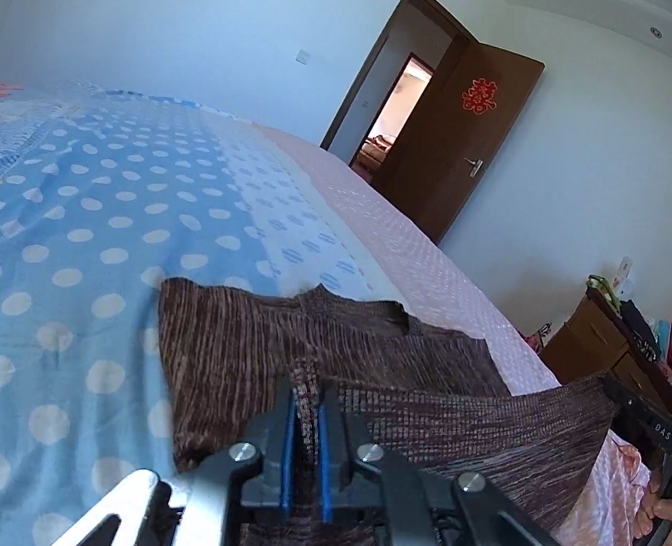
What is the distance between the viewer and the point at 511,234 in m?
2.054

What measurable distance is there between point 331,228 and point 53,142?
1.716 ft

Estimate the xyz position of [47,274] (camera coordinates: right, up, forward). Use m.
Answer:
(-0.246, 0.006, 0.203)

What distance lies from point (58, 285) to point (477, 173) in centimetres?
249.7

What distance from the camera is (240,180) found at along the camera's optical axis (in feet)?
1.816

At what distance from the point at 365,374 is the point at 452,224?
237.9 cm

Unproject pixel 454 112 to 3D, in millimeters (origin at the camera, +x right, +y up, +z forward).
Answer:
(998, 1339, 2376)

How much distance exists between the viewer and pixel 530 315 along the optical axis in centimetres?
187.1

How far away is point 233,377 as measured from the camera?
0.217 m

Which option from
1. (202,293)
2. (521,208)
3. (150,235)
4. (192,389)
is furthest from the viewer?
(521,208)

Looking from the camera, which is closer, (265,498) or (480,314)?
(265,498)

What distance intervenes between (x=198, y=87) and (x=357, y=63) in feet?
3.685

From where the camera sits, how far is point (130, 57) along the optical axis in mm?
1337

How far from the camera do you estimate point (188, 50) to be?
1496 mm

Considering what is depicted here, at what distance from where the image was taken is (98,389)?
0.528 ft

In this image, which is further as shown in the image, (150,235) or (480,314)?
(480,314)

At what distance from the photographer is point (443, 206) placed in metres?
2.429

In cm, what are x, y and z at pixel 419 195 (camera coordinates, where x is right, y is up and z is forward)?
(69.2, 64.8, 261.8)

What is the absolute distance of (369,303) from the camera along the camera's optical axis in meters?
0.415

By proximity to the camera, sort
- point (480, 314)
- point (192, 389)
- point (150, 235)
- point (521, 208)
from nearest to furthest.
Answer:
1. point (192, 389)
2. point (150, 235)
3. point (480, 314)
4. point (521, 208)

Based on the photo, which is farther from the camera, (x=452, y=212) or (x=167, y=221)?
(x=452, y=212)

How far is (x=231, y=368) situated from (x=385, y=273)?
34.6 centimetres

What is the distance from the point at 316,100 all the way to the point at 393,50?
2534 mm
